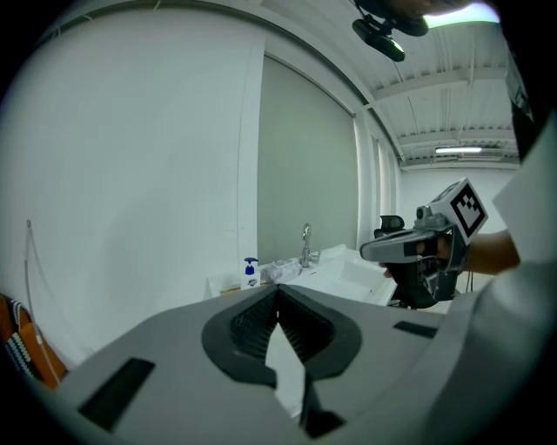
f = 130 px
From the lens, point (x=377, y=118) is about 1.631 m away.
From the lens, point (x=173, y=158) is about 0.401 m away.
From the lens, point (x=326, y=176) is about 1.183 m away.
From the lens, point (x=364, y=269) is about 0.700 m away.
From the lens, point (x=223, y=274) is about 0.535 m away.
